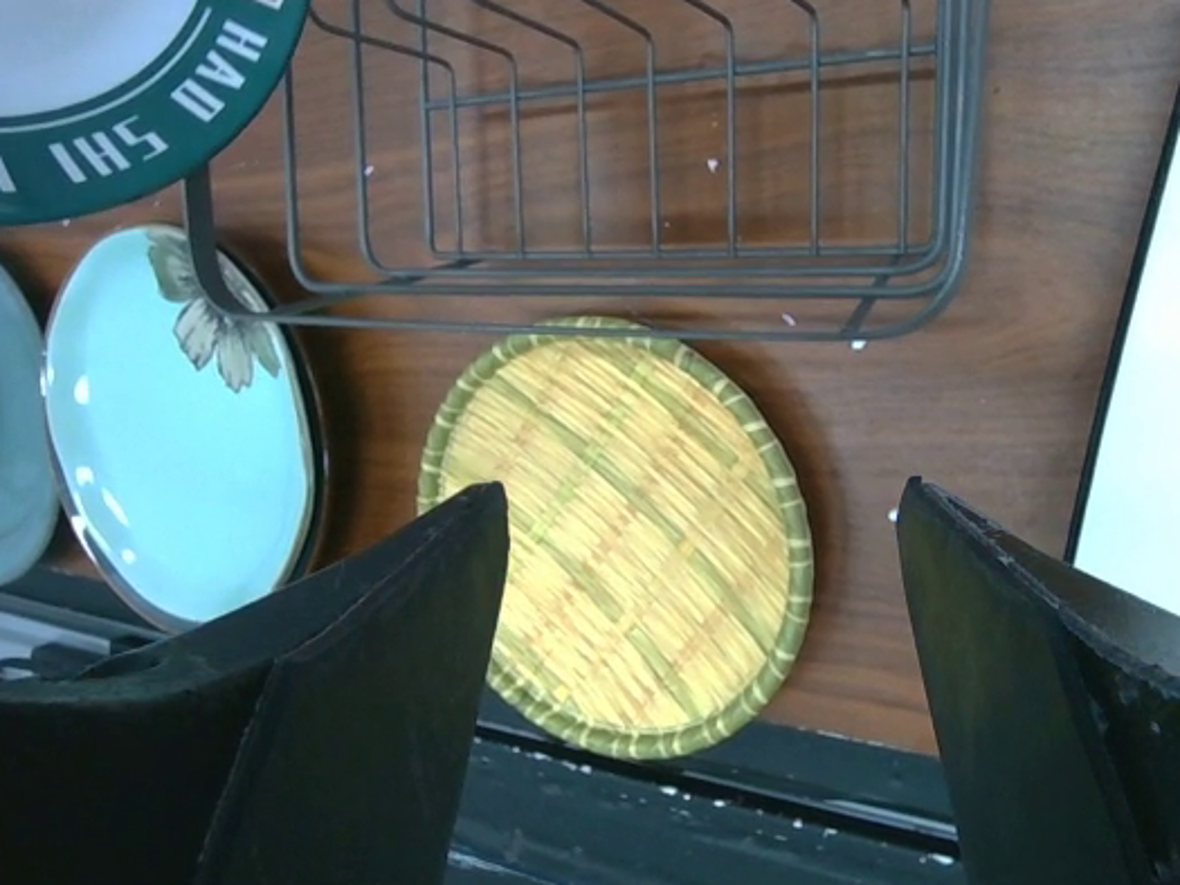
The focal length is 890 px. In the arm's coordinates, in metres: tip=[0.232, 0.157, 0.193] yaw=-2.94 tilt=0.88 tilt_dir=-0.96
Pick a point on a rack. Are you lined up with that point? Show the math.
Rack: at (661, 81)
Spot straight below the gripper: (928, 403)
Offset right in the image ~ -0.100 m
Offset up in the image ~ 0.119 m
Image right, in the arm's axes = (cos(yaw), sin(yaw)) = (cos(-2.94), sin(-2.94)) = (-0.980, -0.200)
Image up, in the arm's axes = (-sin(yaw), cos(yaw)) = (0.200, -0.980)
Move = offset right * image right + offset up * image up = -0.100 * (-0.980, -0.200) + 0.119 * (0.200, -0.980) = (0.122, -0.097) m
New position = tip + move = (0.232, 0.157) + (0.122, -0.097) = (0.354, 0.060) m
Length of the move = sqrt(0.122**2 + (-0.097)**2) = 0.156 m
Lined up (within 0.02 m)? 0.156 >= 0.02, so no
